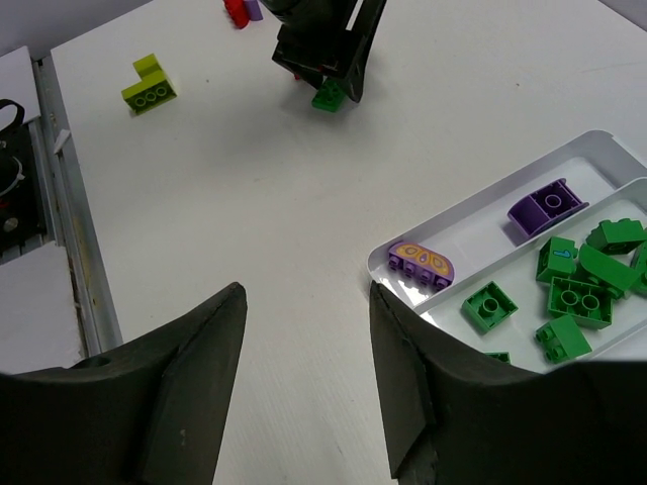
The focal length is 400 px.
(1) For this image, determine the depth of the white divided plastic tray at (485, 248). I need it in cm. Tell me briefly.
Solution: The white divided plastic tray at (485, 248) lies at roughly 38.9 cm from the camera.
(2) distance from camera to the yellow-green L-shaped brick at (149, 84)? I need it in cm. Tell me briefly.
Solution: The yellow-green L-shaped brick at (149, 84) appears at a camera distance of 53.0 cm.
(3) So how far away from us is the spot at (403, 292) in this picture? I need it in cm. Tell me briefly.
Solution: From where the picture was taken, the spot at (403, 292) is about 38.2 cm away.
